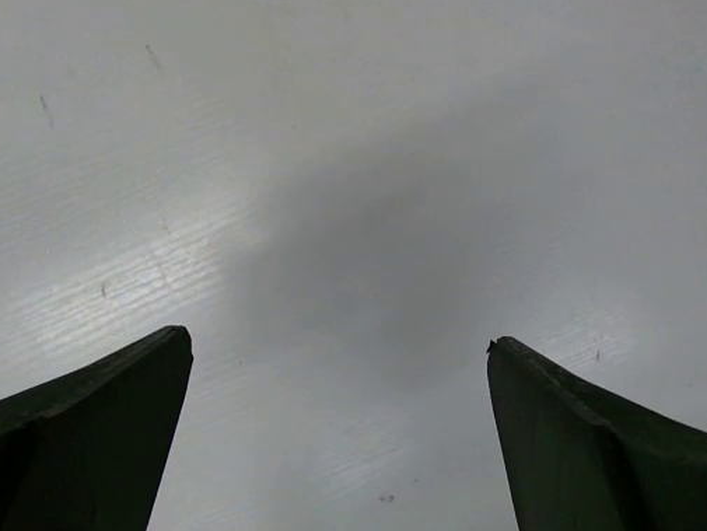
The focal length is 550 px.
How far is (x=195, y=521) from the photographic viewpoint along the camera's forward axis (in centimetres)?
32.6

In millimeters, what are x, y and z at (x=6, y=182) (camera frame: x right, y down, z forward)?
(-189, -45, 300)

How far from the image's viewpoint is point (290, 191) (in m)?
0.321

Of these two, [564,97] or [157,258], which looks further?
[564,97]

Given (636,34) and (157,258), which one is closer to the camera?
(157,258)

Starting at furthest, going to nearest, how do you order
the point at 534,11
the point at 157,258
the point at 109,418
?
1. the point at 534,11
2. the point at 157,258
3. the point at 109,418

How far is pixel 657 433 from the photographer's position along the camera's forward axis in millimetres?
78

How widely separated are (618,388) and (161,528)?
0.302 m

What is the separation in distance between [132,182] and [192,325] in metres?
0.087

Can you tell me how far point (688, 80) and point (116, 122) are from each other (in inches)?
13.80

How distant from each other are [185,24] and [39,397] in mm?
267

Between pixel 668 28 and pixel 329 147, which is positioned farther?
pixel 668 28

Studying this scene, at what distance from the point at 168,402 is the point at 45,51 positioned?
0.825 feet

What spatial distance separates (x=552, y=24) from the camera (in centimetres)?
33.6

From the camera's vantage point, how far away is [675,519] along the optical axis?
6.0 cm

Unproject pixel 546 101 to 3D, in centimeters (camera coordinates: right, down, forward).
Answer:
(11.9, -10.1, 33.9)

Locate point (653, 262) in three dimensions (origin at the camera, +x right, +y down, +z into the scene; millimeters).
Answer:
(196, -2, 356)

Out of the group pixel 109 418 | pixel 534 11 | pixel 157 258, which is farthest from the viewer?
pixel 534 11

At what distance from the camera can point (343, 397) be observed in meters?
0.333

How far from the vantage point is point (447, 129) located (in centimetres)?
33.1

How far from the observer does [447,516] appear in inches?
13.71

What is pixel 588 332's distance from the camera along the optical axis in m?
0.353

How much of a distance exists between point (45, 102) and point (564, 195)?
306mm
